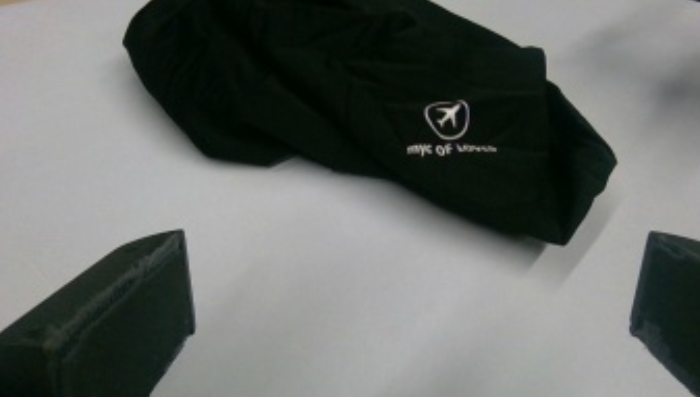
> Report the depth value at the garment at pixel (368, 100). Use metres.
0.220 m.
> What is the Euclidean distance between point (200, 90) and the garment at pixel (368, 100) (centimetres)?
8.4 cm.
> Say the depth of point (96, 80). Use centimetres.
27.7 cm.
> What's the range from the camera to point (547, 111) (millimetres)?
239 mm.
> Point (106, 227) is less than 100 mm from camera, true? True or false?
False.
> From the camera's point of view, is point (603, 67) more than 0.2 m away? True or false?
True.
